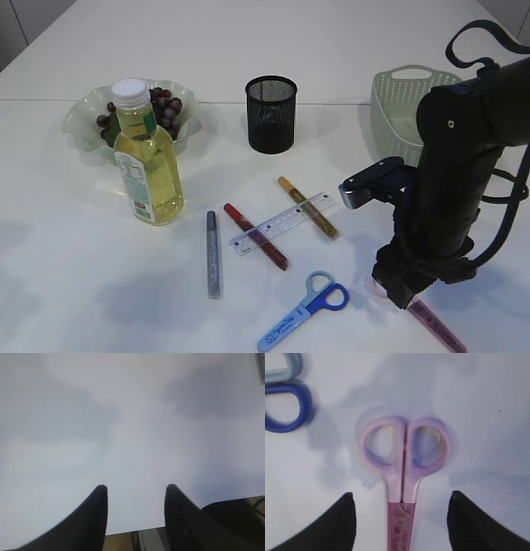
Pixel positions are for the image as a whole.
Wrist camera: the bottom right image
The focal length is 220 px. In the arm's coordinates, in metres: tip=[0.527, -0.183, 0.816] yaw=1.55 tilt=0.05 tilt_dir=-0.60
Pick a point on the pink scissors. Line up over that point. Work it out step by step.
Pink scissors: at (403, 472)
Spot straight below the gripper: (401, 479)
Error right in the picture ≈ 0.001 m
Error up in the picture ≈ 0.003 m
Picture right, in the arm's axes = (cos(yaw), sin(yaw)) = (cos(1.55), sin(1.55)) = (0.021, 1.000)
Picture up, in the arm's axes = (-sin(yaw), cos(yaw)) = (-1.000, 0.021)
Move = error right × picture right + error up × picture up = 0.001 × (0.021, 1.000) + 0.003 × (-1.000, 0.021) = (-0.003, 0.001) m
Goal = tip + move = (0.527, -0.183) + (-0.003, 0.001) = (0.524, -0.182) m
Length of the move = √((-0.003)² + 0.001²) = 0.003 m
Lined up before the move (within 0.02 m)? 0.003 < 0.02, so yes
